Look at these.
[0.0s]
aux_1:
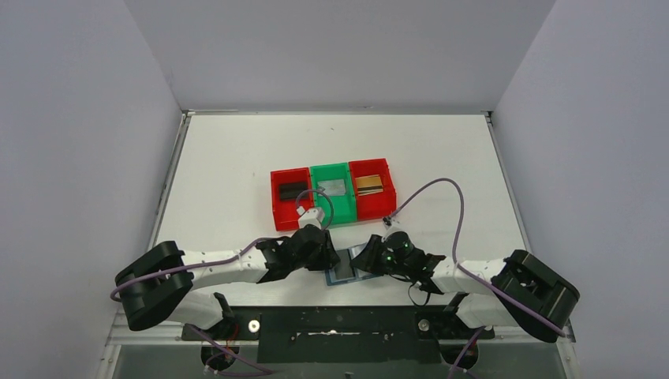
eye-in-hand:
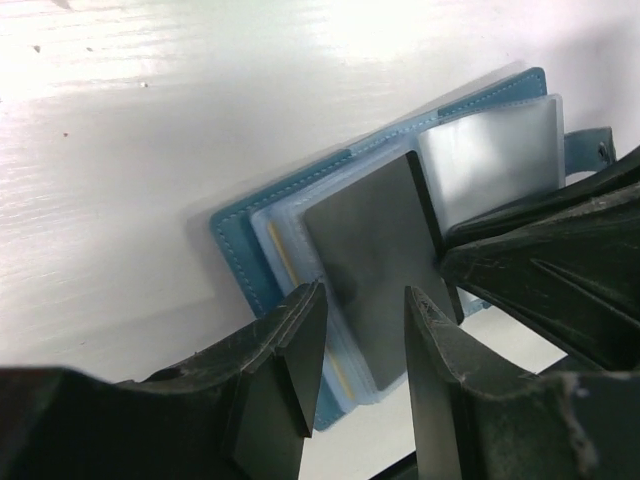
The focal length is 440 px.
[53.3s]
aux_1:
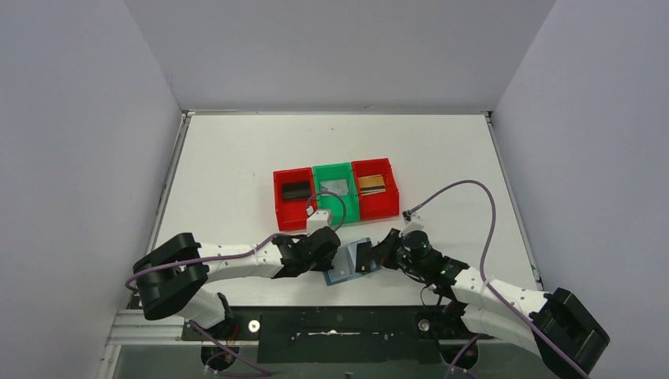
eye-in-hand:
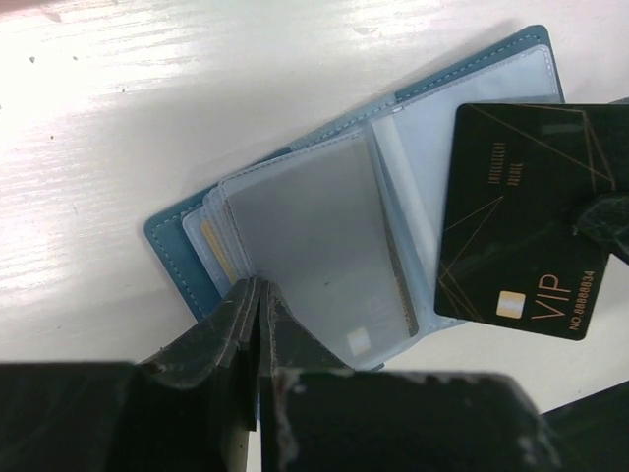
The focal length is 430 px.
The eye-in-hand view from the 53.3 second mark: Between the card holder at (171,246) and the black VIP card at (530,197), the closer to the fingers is the card holder.
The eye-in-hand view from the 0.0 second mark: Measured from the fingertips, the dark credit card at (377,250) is 1.0 inches away.
